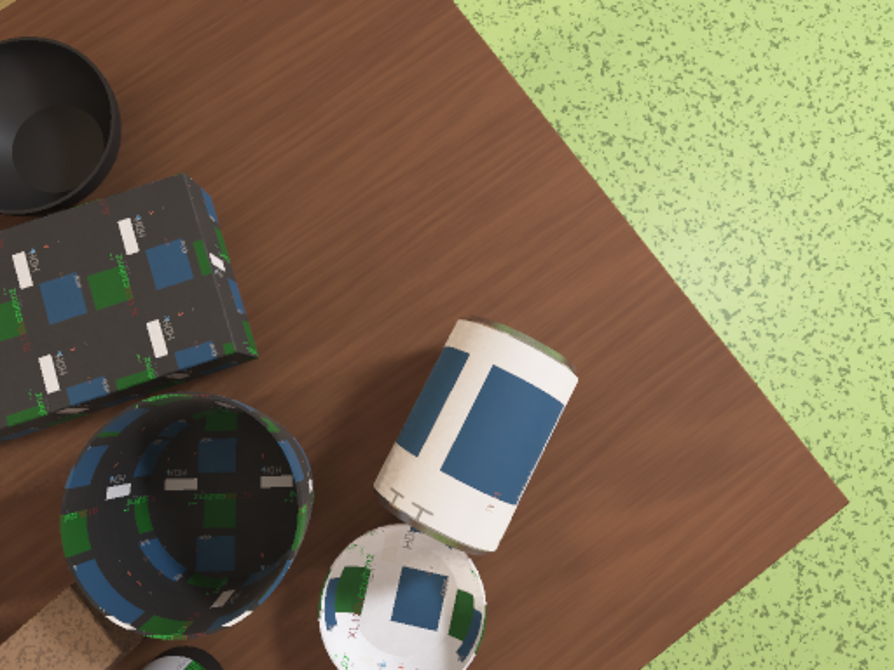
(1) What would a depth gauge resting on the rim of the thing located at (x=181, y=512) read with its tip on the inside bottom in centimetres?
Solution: around 6.6 centimeters
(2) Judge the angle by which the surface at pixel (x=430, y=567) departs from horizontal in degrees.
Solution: around 0 degrees
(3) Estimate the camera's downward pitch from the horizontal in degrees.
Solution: around 83 degrees
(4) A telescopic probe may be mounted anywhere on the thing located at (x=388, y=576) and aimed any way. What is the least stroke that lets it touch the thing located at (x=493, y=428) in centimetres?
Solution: around 0.4 centimeters
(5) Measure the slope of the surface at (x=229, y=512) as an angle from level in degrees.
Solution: around 0 degrees
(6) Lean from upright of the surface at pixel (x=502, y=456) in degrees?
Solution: around 66 degrees
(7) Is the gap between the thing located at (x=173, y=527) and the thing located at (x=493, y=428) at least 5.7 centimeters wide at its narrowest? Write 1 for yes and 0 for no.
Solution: 0
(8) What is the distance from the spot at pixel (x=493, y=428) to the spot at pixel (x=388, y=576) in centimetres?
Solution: around 12.5 centimeters
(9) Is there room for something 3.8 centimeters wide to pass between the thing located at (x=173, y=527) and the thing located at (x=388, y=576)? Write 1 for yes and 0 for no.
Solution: 0
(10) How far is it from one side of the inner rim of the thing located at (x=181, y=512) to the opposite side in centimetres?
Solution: around 11.4 centimeters
